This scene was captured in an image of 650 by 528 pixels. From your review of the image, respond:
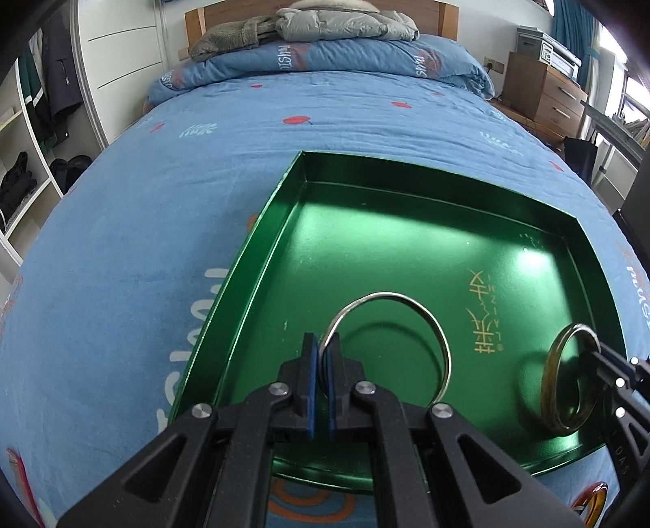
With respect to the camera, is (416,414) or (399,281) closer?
(416,414)

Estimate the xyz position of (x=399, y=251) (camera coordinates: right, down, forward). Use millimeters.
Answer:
(55, -16, 170)

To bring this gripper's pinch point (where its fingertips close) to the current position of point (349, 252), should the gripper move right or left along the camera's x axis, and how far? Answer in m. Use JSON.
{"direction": "right", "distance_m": 0.019}

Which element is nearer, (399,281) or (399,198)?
(399,281)

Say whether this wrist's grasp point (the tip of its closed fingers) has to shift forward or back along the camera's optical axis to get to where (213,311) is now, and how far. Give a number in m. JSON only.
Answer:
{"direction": "back", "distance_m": 0.022}

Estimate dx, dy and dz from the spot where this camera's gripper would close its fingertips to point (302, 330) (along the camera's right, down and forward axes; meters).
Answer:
(-0.011, -0.003, 0.006)

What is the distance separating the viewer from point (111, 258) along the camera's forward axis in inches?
7.05

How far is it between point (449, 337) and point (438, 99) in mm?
687

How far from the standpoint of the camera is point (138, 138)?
41.5 cm

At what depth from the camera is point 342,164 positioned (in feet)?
0.66

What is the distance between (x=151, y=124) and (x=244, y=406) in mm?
742

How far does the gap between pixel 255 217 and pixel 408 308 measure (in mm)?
137

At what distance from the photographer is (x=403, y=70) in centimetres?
71.7

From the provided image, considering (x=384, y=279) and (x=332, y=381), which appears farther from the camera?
(x=384, y=279)

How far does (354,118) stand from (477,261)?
30.7cm

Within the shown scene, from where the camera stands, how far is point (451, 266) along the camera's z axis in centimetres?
16.2

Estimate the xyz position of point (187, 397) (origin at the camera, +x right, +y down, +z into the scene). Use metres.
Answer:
(-0.059, 0.054, 0.089)

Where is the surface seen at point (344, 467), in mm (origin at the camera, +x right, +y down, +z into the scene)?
(11, 91, 91)

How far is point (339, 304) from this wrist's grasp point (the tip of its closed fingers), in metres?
0.03

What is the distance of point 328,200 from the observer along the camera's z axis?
20.4 centimetres

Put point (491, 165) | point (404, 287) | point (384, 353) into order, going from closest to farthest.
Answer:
point (384, 353), point (404, 287), point (491, 165)

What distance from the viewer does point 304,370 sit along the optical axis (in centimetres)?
8.9

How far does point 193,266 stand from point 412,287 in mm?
154

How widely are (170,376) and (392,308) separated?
139 mm

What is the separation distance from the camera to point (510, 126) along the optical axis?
18.25 inches

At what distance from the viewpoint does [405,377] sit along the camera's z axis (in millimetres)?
118

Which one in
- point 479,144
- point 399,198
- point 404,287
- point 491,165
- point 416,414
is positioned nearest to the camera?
point 416,414
